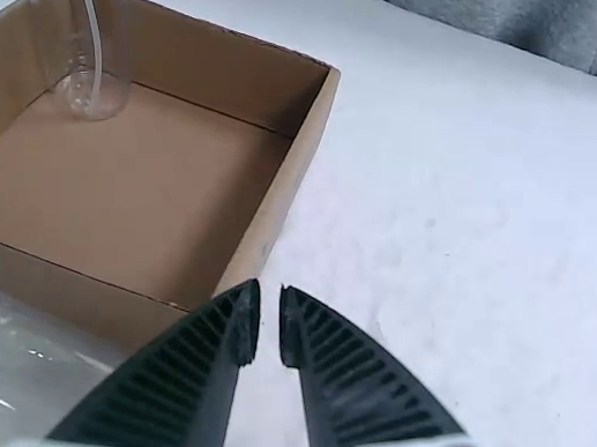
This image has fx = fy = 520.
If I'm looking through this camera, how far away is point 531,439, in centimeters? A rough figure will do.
approx. 21 centimeters
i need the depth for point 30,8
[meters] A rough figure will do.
approx. 0.25 meters
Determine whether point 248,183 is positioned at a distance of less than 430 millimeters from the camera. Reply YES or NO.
YES
